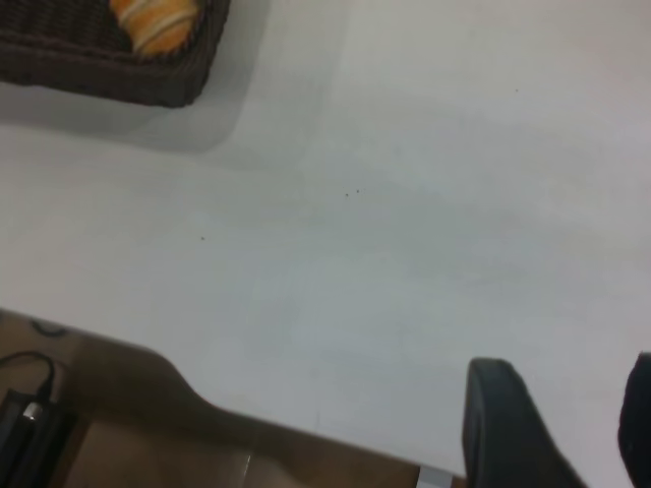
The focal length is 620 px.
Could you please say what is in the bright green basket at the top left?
The basket is dark brown; it holds a bread-like item.
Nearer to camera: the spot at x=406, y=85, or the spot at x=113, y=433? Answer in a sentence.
Pretty sure it's the spot at x=406, y=85.
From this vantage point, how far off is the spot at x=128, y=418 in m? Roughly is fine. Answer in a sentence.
The camera is 1.25 m from the spot at x=128, y=418.
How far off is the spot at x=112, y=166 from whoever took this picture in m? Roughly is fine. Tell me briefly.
Approximately 0.47 m.
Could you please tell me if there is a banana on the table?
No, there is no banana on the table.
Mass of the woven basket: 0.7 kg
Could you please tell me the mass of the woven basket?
The woven basket has a mass of 0.7 kg.
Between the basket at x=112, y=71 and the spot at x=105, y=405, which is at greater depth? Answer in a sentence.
It would be the spot at x=105, y=405.
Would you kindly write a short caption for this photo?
Pastry in a basket on a white table
